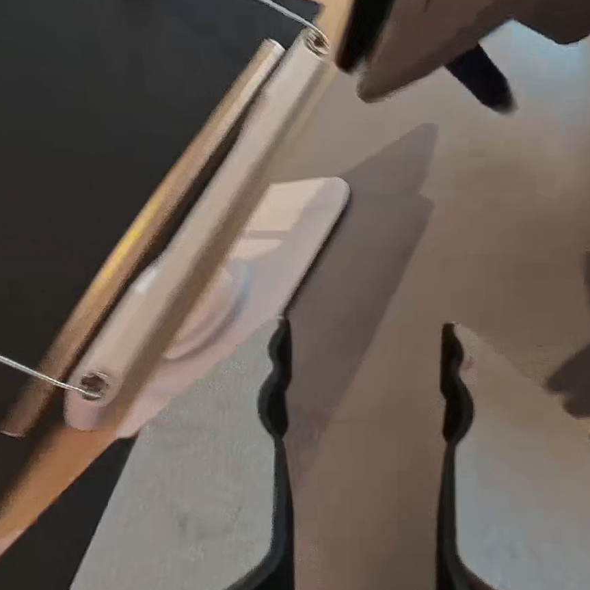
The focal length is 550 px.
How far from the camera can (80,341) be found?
231 mm

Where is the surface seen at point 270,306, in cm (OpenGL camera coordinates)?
(-1.2, -1.1, -34.4)

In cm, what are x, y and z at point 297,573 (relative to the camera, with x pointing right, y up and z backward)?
(0.2, -11.6, -21.4)

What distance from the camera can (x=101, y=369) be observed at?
216mm

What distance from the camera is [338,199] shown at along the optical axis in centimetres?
36.9

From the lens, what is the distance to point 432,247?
0.284m

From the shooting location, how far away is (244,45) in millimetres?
297

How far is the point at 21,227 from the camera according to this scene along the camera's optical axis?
24.4cm

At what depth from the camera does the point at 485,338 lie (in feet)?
0.743

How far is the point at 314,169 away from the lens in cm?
42.4

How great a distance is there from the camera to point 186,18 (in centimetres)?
29.3
